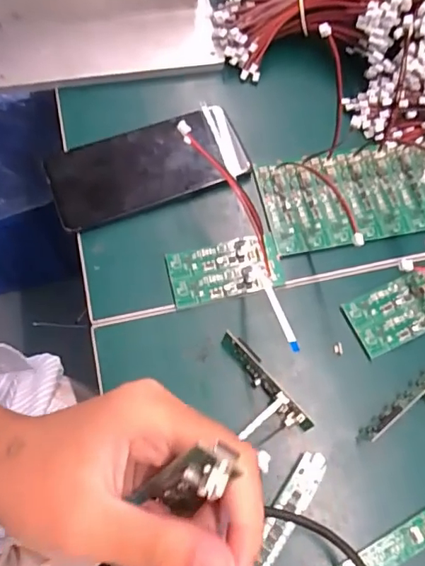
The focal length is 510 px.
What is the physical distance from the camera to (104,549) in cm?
16.8

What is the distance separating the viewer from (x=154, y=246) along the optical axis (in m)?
0.393

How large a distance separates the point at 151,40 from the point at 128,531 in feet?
1.379

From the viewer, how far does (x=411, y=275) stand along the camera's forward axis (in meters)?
0.380

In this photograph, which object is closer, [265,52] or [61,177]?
[61,177]

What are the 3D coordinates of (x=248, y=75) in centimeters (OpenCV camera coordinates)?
(3.2, -18.2, 44.1)

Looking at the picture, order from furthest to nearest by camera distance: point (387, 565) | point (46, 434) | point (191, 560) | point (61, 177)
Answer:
point (61, 177) → point (387, 565) → point (46, 434) → point (191, 560)

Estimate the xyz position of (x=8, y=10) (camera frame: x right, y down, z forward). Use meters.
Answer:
(-0.171, -0.230, 0.427)

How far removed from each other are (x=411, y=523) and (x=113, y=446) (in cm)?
23.5

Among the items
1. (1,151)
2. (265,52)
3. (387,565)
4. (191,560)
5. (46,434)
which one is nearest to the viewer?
(191,560)

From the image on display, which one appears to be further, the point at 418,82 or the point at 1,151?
the point at 1,151

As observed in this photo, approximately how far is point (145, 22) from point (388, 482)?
422 mm

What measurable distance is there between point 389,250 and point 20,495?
0.313m

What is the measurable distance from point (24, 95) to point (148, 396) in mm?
529

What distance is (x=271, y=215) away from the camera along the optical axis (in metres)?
0.397

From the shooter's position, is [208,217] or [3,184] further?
[3,184]

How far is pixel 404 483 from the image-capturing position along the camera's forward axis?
337 millimetres

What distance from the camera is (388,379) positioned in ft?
1.177

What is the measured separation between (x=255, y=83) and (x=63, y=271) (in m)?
0.641

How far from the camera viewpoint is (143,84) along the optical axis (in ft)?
1.452

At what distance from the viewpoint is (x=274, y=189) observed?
0.404m

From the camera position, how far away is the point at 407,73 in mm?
393

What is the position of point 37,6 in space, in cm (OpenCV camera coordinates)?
(-14.7, -23.3, 42.7)
